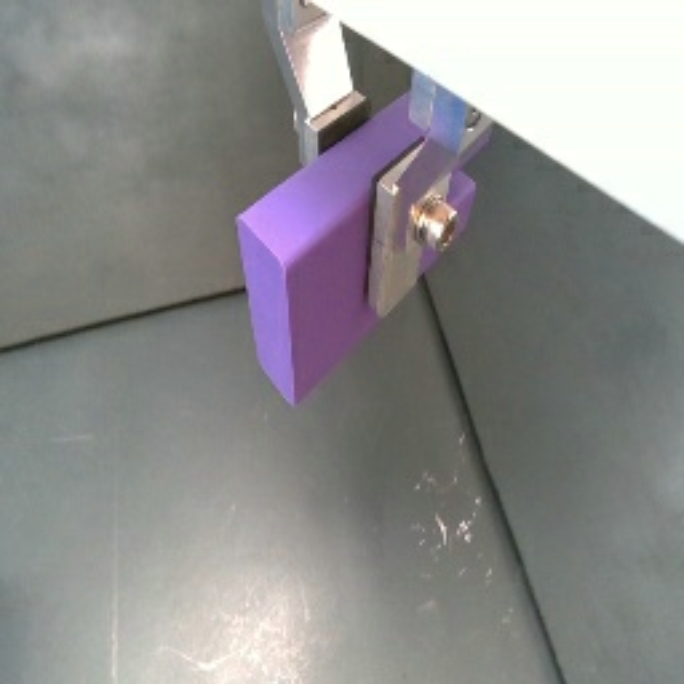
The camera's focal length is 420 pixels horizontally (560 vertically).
Does the spot at (46, 97) lie beyond 20 centimeters of the camera? Yes or no?
Yes.
Work out how far the spot at (591, 557) is from the spot at (20, 629). Answer in cm. Just the number.
33.4
Is the distance from the camera to the spot at (591, 557) smaller than the distance from the camera to the spot at (84, 346)? Yes or no?
Yes.
If you measured straight from the spot at (116, 410) to the spot at (428, 25) with a ruler, what would you get in cm? Just the number.
30.3
The spot at (20, 629) or the spot at (116, 410), which one's closer?
spot at (20, 629)
Depth reading at the spot at (428, 25) in cm? Just the number.
7.0
Is the spot at (490, 586) less than 10 centimeters out from the lens? Yes or no?
No.
